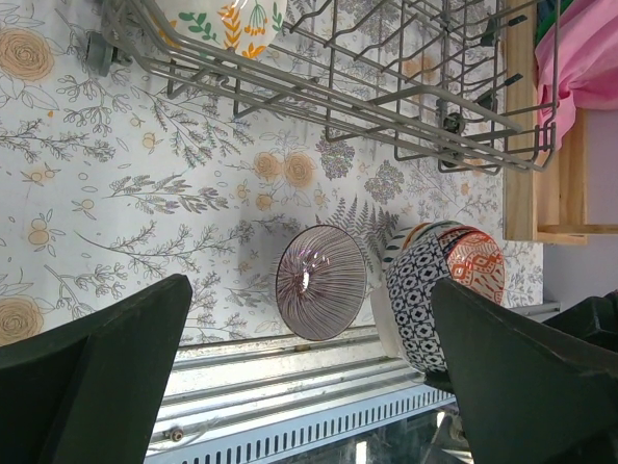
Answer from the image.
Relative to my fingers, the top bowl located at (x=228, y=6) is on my left.
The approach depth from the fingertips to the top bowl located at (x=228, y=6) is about 22 cm.
